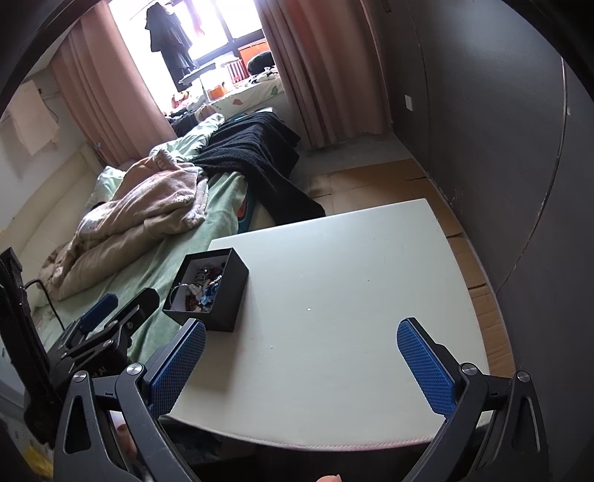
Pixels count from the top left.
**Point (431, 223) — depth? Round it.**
12 in.

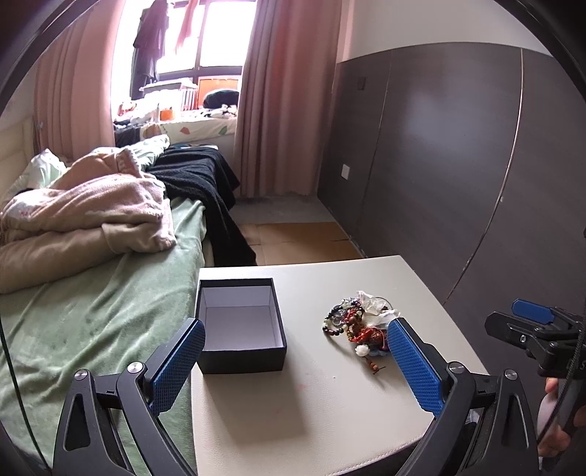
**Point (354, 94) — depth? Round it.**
44 in.

